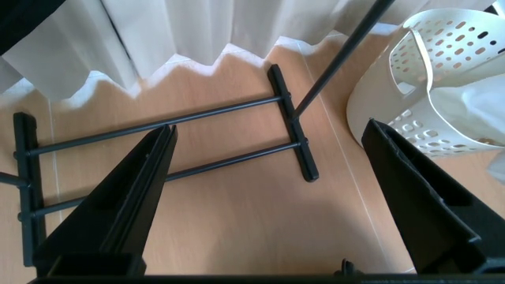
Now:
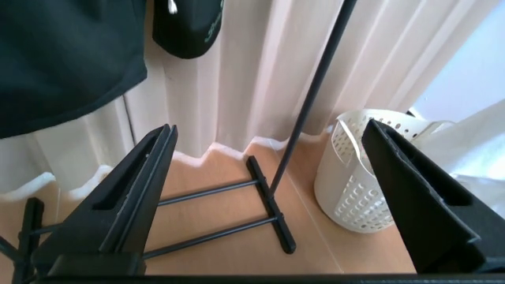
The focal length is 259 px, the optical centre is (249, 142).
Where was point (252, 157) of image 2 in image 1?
[276, 66]
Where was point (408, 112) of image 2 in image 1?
[491, 7]
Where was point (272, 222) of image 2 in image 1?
[294, 148]
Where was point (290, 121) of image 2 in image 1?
[329, 20]
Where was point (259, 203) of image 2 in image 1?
[281, 124]
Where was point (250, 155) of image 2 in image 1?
[273, 63]
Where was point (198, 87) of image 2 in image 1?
out of view
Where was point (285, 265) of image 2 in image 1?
[304, 194]
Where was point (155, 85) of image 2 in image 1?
out of view
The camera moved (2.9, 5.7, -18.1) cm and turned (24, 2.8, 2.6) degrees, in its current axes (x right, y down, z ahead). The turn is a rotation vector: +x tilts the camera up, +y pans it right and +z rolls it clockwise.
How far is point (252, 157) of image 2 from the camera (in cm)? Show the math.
Same point in image 1: (276, 66)
Lens distortion: small
Without the rotation = (276, 66) rotated by (-24, -2.8, -2.6) degrees = (262, 176)
Parallax in y = 176 − 157 = 19 px
Pixels from centre = 176 − 142 = 34 px
Depth = (focal length × move down − pixels from centre × move ahead) ÷ parallax = (259 × 5.7 − 34 × (-18.1)) ÷ 19 = (1476.3 − (-615.4)) ÷ 19 = 2091.7 ÷ 19 = 110.1 cm
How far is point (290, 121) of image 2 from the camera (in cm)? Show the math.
Same point in image 1: (329, 20)
Lens distortion: small
Without the rotation = (329, 20) rotated by (-24, -2.8, -2.6) degrees = (306, 134)
Parallax in x = 306 − 290 = 16 px
Pixels from centre = 306 − 249 = 57 px
Depth = (focal length × move right − pixels from centre × move ahead) ÷ parallax = (259 × 2.9 − 57 × (-18.1)) ÷ 16 = (751.1 − (-1031.7)) ÷ 16 = 1782.8 ÷ 16 = 111.4 cm
